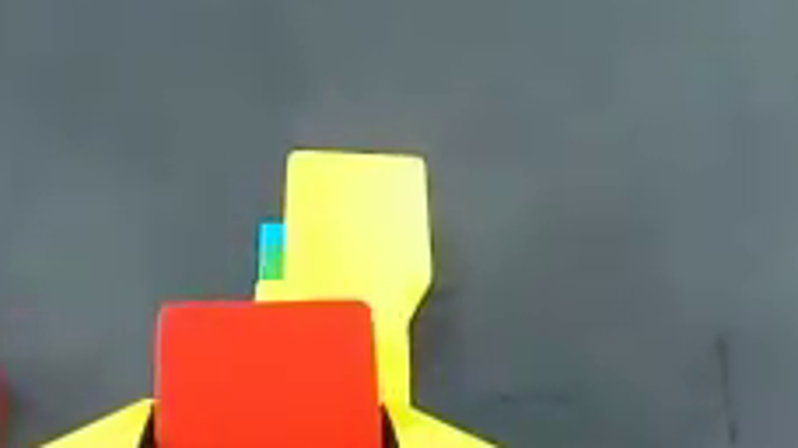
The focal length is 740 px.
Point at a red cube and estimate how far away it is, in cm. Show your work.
Pixel: (267, 397)
Opposite edges: (155, 409), (379, 409)
Size in the image = 379 - 155 = 224 px
Physical size ~ 3.0 cm
Distance from the camera = focal length * physical size / size in the image = 740 * 3.0 / 224 = 9.9 cm
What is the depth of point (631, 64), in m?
0.287
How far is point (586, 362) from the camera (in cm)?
22.1
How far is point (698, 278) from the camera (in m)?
0.236
